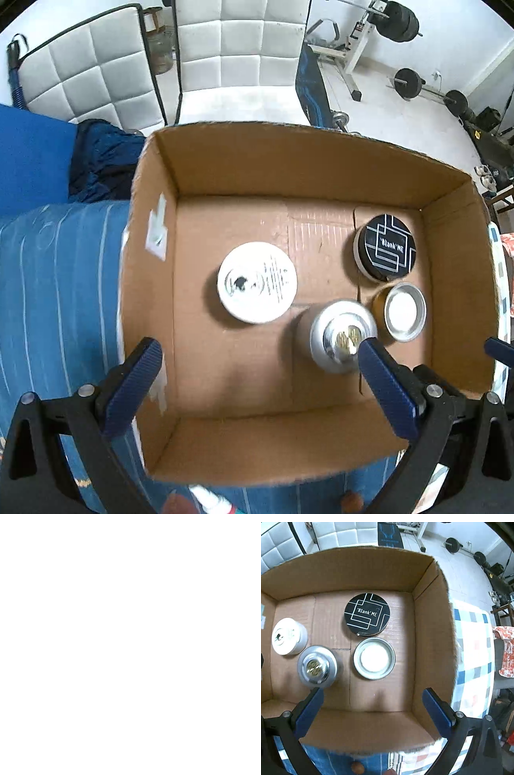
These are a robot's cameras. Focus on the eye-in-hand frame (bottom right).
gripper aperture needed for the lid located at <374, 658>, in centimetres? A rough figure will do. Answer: 6 centimetres.
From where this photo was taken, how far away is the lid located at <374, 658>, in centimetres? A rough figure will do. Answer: 18 centimetres.
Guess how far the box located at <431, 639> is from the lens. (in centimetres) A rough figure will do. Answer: 16 centimetres.
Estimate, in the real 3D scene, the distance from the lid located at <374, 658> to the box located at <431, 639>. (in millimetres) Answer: 91 millimetres.
